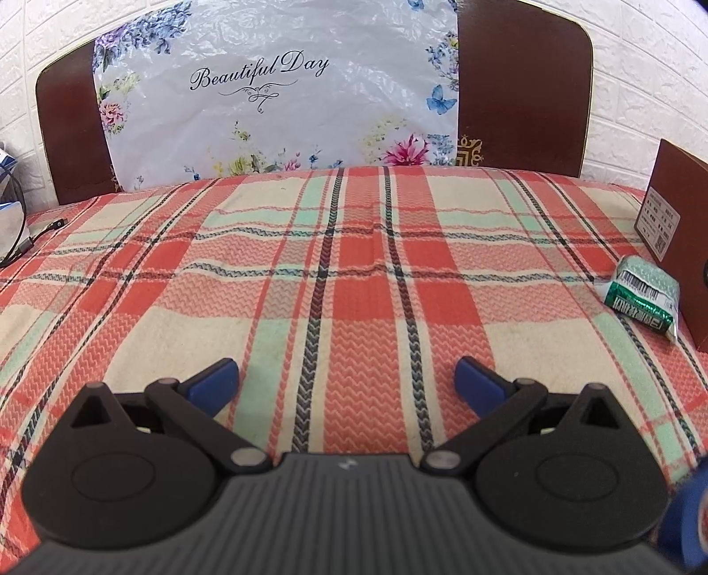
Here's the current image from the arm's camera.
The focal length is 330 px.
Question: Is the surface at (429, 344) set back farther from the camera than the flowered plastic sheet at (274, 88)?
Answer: No.

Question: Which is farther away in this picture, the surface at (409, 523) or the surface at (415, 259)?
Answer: surface at (415, 259)

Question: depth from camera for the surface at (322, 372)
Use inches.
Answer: 5.6

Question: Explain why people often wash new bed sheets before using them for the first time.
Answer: Washing removes dust and leftover manufacturing chemicals and makes the fabric softer.

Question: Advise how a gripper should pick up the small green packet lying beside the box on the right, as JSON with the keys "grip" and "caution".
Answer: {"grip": "close gently on its opposite sides", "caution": "avoid squeezing hard or snagging the clear wrapping"}

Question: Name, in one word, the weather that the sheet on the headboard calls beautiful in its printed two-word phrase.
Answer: Day

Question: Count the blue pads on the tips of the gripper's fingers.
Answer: Two blue pads

